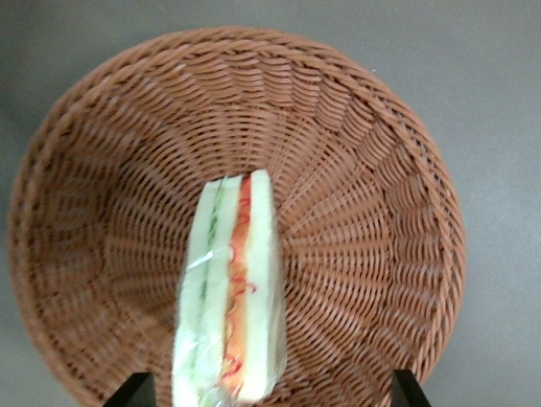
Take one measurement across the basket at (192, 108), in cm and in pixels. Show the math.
Physical size ≈ 28.7 cm
Edges: (40, 126), (433, 365)
Apparent size = √((433 - 40)² + (365 - 126)²) = 460 px
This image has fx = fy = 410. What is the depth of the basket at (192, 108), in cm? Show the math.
Depth = focal length × physical size / apparent size = 410 × 28.7 / 460 = 25.6 cm
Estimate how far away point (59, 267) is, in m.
0.275
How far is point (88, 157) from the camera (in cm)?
26.4
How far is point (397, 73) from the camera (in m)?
0.290
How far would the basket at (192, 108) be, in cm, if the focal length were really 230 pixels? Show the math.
Depth = focal length × physical size / apparent size = 230 × 28.7 / 460 = 14.3 cm
